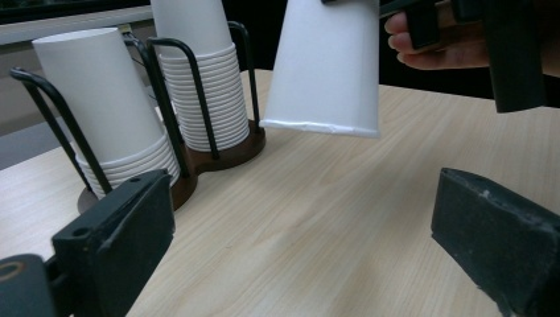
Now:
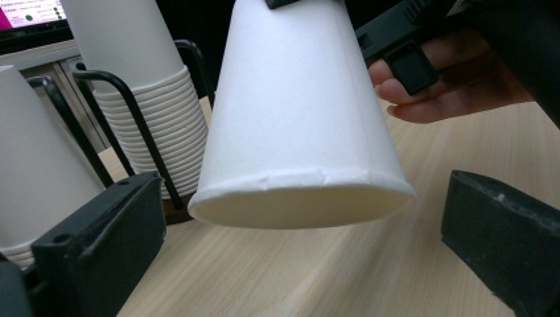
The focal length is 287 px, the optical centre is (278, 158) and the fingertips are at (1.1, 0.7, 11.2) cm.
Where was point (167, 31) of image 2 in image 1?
[223, 12]
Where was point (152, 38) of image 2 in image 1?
[212, 17]
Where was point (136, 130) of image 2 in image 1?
[194, 90]
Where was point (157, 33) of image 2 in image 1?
[216, 13]
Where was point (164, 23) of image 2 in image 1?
[221, 5]
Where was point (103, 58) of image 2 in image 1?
[175, 29]
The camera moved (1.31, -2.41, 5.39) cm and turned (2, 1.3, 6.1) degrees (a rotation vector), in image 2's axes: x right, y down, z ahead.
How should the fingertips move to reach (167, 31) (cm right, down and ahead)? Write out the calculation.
Same point in image 1: (223, 12)
Lens distortion: small
Corrected for the turn = (223, 12) rotated by (-2, -1.3, -6.1) degrees = (203, 31)
Disparity in x = 203 - 167 = 36 px
Pixels from centre = 203 - 278 = -75 px
Depth = (focal length × move right - pixels from centre × move ahead) / disparity = (287 × 1.31 - (-75) × 5.39) / 36 = (375.97 - (-404.25)) / 36 = 780.22 / 36 = 21.7 cm
Right of the camera = (x - centre x) × depth / focal length = (167 - 278) × 21.7 / 287 = -8.4 cm
Down from the camera = (y - centre y) × depth / focal length = (31 - 158) × 21.7 / 287 = -9.6 cm
Offset = (right, down, depth) - fingertips = (-8.4, -9.6, 21.7) - (1.1, 0.7, 11.2) = (-9.5, -10.3, 10.5) cm
Between the fingers? no
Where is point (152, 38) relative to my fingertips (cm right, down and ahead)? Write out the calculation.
Same point in image 1: (212, 17)
Lens distortion: small
Corrected for the turn = (212, 17) rotated by (-2, -1.3, -6.1) degrees = (192, 36)
Disparity in x = 192 - 152 = 40 px
Pixels from centre = 192 - 278 = -86 px
Depth = (focal length × move right - pixels from centre × move ahead) / disparity = (287 × 1.31 - (-86) × 5.39) / 40 = (375.97 - (-463.54)) / 40 = 839.51 / 40 = 21.0 cm
Right of the camera = (x - centre x) × depth / focal length = (152 - 278) × 21.0 / 287 = -9.2 cm
Down from the camera = (y - centre y) × depth / focal length = (38 - 158) × 21.0 / 287 = -8.8 cm
Offset = (right, down, depth) - fingertips = (-9.2, -8.8, 21.0) - (1.1, 0.7, 11.2) = (-10.3, -9.5, 9.8) cm
Between the fingers? no
